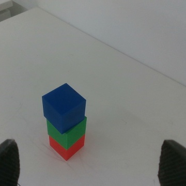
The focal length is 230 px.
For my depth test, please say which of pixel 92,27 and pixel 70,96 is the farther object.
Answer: pixel 92,27
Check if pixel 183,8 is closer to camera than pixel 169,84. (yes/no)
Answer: Yes.
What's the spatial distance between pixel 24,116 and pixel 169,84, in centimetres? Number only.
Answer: 38.7
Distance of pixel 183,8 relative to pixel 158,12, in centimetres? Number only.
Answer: 6.0
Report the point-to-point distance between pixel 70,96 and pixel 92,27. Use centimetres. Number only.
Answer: 41.6
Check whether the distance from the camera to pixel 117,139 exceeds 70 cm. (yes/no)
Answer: No.
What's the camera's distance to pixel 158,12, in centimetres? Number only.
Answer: 56.9
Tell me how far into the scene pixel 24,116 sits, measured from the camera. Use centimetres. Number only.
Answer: 51.9
